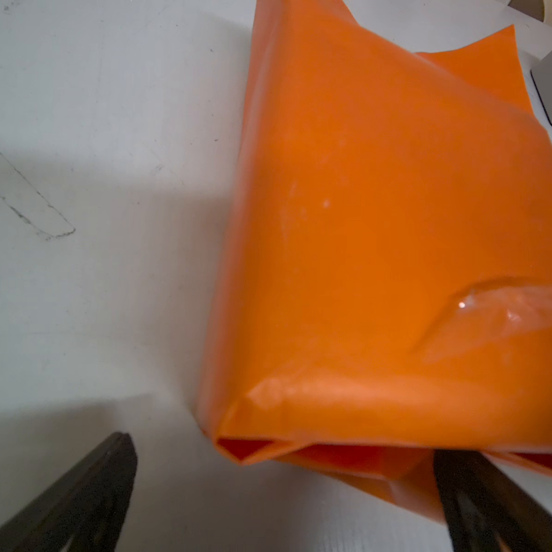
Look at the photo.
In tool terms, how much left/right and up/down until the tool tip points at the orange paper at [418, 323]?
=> For a straight-on approach to the orange paper, shift the end effector 3.6 centimeters right and 3.9 centimeters up.
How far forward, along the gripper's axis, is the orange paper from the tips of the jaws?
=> Along the gripper's pointing direction, the orange paper lies ahead of the fingertips by 0.7 centimeters.
